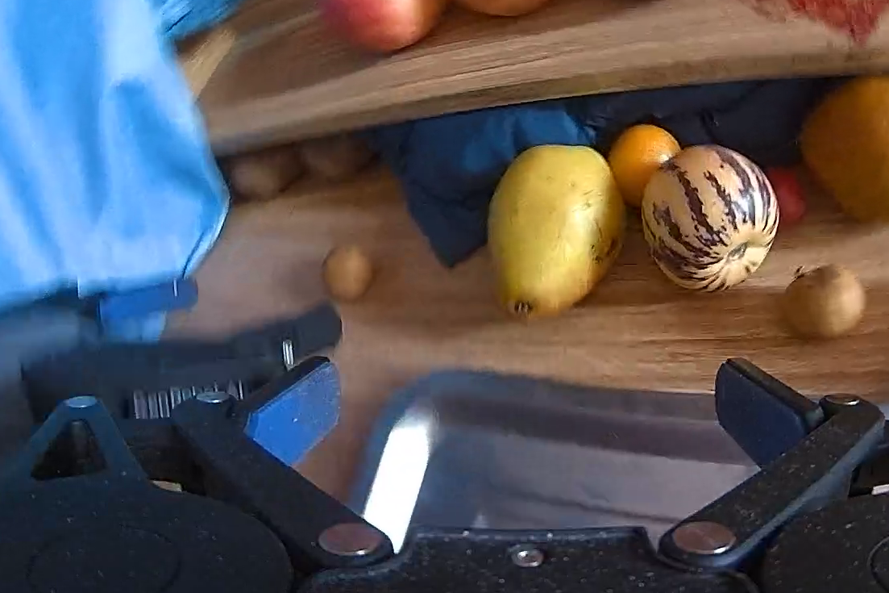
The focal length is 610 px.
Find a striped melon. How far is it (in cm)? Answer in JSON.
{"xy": [711, 215], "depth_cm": 19.3}
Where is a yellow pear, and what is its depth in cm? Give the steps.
Pixel: (558, 204)
Endpoints: (556, 145), (556, 312)
Apparent size = 312 − 145 = 167 px
Real size ≈ 6.5 cm
Depth = focal length × real size ÷ apparent size = 610 × 6.5 ÷ 167 = 23.7 cm
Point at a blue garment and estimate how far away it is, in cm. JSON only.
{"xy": [35, 102], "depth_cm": 26.7}
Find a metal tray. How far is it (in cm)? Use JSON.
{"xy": [496, 452], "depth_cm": 22.4}
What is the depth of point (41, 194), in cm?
27.4
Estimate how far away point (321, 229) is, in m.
0.344
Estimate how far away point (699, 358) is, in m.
0.217
